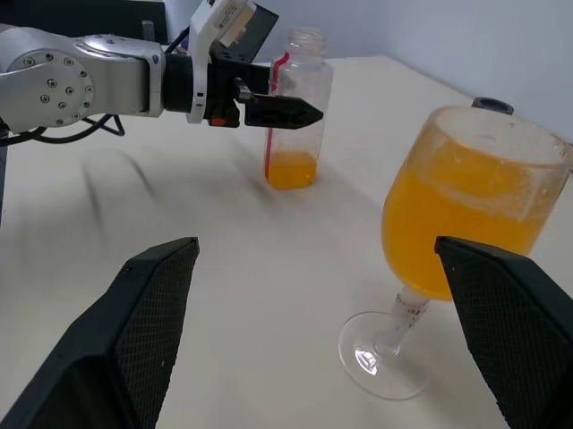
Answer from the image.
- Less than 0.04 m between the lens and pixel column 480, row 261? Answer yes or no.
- no
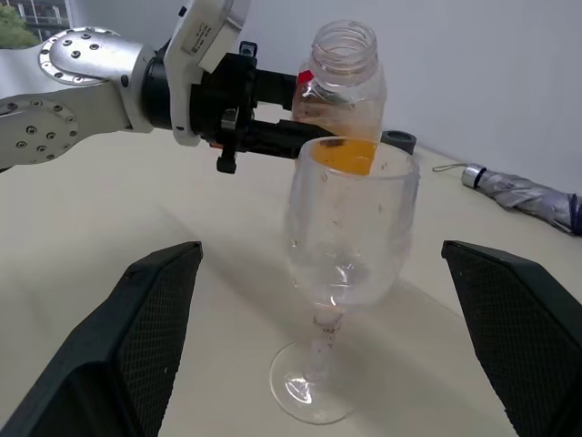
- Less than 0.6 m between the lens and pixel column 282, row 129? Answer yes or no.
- yes
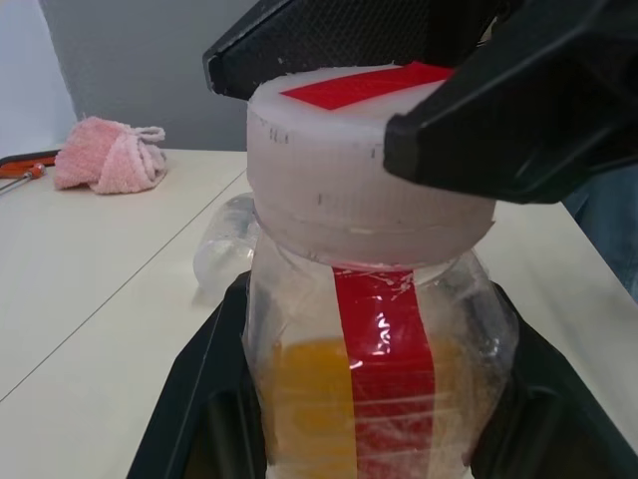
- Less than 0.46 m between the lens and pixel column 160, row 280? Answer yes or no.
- yes
